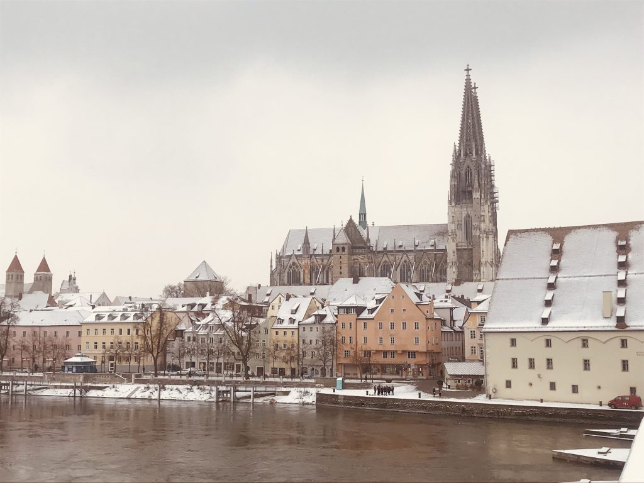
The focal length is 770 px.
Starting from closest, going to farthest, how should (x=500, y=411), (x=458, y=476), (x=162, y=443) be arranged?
(x=458, y=476)
(x=162, y=443)
(x=500, y=411)

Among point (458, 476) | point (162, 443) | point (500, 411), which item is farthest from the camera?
point (500, 411)

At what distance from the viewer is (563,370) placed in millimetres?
57656

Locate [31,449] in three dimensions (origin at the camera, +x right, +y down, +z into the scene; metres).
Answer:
(-16.52, 11.80, 43.94)

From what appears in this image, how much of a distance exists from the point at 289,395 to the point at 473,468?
115 ft

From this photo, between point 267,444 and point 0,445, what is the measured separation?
15719 mm

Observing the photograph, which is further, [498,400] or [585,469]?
[498,400]

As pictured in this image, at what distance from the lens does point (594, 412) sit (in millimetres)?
52438

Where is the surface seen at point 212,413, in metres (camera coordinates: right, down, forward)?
(-8.84, 13.86, 62.34)

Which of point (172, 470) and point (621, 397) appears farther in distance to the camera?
point (621, 397)

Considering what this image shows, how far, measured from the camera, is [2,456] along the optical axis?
4159 cm

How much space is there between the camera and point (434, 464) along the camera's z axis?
38.6 metres

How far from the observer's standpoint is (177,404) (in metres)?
70.8

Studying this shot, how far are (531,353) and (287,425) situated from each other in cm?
1971

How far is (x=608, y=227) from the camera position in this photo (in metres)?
63.0

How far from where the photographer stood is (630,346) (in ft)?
183

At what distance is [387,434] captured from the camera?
4866cm

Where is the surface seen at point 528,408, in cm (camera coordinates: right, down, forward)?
(1466, 1185, 5491)

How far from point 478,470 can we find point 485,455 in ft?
13.4

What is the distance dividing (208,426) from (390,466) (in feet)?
63.7

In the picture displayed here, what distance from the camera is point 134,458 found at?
134 feet

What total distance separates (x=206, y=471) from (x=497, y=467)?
14.1 metres
